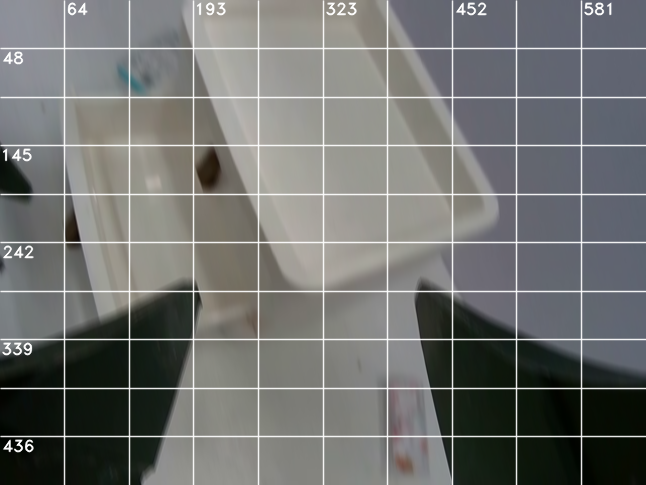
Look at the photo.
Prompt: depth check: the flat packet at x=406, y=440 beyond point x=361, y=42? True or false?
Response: true

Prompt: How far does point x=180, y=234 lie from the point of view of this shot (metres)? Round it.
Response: 0.44

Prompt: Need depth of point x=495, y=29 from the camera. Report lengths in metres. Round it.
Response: 0.48

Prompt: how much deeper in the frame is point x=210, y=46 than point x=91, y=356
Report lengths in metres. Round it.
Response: 0.24

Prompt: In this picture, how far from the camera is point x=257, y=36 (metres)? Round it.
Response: 0.35

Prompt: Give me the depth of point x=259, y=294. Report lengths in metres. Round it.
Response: 0.33

